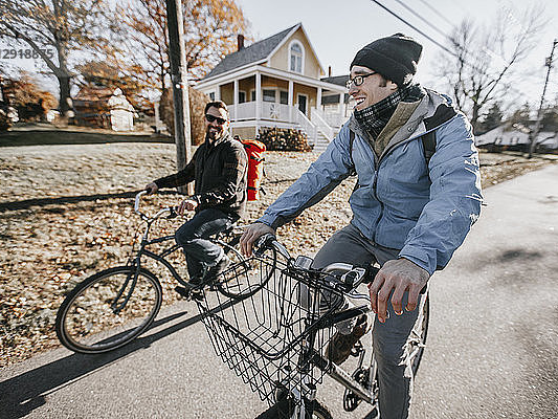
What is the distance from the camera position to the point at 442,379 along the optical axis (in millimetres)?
2520

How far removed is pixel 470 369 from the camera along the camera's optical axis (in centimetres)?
264

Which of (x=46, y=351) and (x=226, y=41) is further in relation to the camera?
(x=226, y=41)

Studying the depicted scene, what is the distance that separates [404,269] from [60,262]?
4.65 meters

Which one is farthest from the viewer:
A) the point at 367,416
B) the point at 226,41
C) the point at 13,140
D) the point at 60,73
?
the point at 226,41

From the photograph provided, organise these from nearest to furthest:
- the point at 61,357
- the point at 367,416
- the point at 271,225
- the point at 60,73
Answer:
1. the point at 271,225
2. the point at 367,416
3. the point at 61,357
4. the point at 60,73

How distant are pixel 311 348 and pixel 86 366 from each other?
93.6 inches

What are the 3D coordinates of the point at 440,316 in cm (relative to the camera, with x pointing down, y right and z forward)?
(127, 191, 343)

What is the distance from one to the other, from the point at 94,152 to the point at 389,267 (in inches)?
403

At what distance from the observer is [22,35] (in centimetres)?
823

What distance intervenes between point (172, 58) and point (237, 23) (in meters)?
22.7

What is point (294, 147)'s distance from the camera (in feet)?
56.1

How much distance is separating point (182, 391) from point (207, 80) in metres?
22.8

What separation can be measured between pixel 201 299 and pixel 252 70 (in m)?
17.8

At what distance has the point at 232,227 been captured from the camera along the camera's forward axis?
355cm

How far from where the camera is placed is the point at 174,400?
2324 millimetres

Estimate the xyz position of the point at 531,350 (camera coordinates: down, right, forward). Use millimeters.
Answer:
(1408, 2527, 2865)

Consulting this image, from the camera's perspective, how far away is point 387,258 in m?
1.91

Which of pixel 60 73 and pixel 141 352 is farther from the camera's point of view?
pixel 60 73

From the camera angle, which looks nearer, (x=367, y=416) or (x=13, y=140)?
(x=367, y=416)

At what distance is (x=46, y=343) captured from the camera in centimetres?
291

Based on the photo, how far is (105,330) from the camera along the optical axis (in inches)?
121

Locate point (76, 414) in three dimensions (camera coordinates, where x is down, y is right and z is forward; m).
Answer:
(1.50, -1.48, 2.23)
